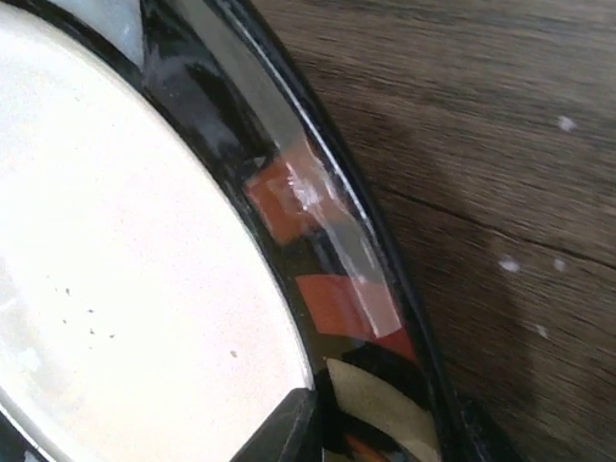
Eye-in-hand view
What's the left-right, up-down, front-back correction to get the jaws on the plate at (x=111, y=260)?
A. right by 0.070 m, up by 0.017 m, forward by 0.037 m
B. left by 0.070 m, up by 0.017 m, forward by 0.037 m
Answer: B.
